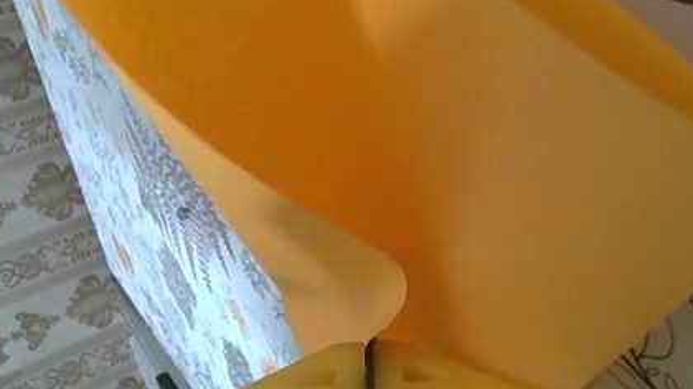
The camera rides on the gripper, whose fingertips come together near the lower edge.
How far is the orange paper sheet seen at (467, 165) displaced sideways from the gripper fingers?
-> 11 mm to the right
To center the gripper's aim on the orange paper sheet, which vertical direction in the camera picture?
(A) down (B) up
-> (B) up
What distance separates the orange paper sheet from the camera?
(A) 132 mm (B) 231 mm (C) 76 mm
-> (C) 76 mm
